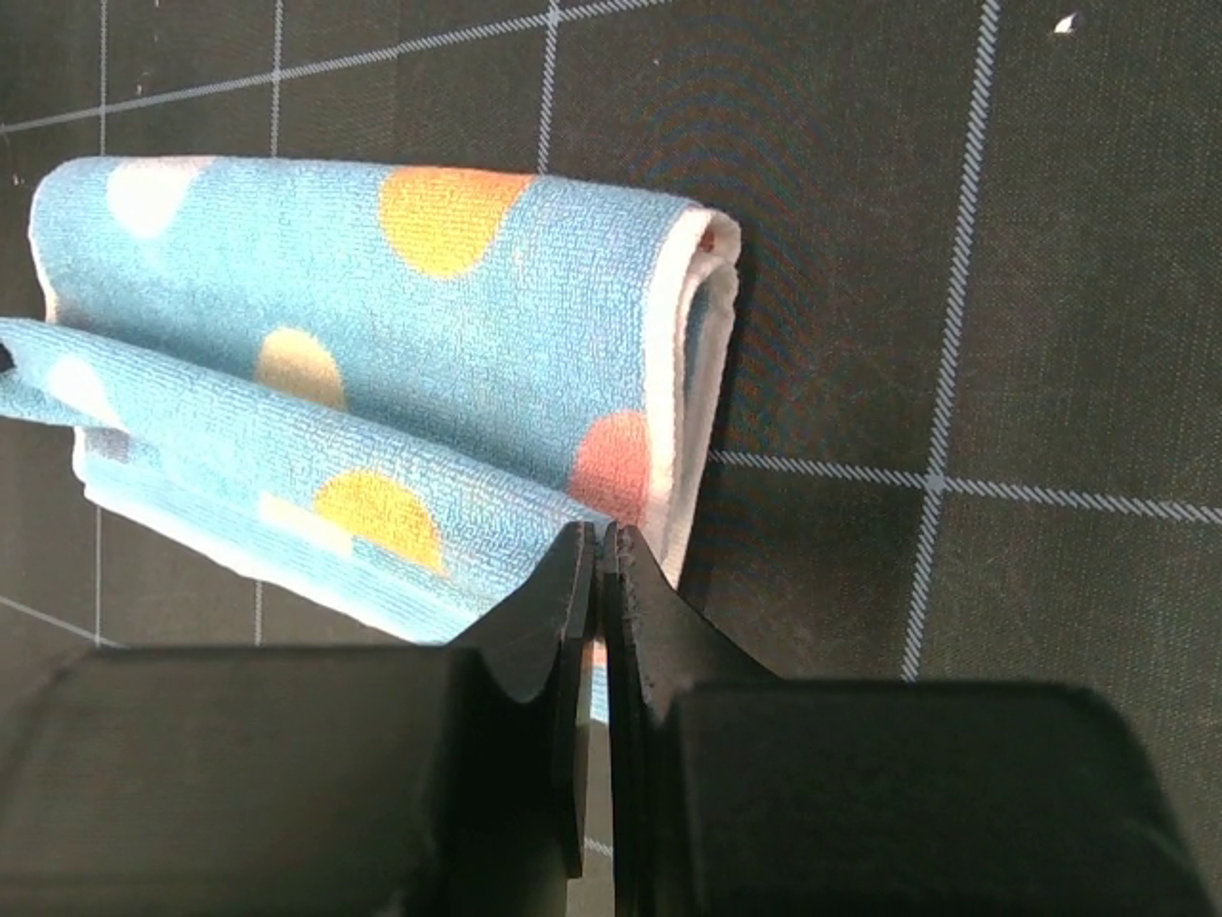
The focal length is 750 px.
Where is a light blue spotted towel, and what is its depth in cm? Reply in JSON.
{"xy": [358, 381], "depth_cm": 20.8}
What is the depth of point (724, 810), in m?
0.038
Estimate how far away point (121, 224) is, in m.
0.240
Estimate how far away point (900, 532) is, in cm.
15.8
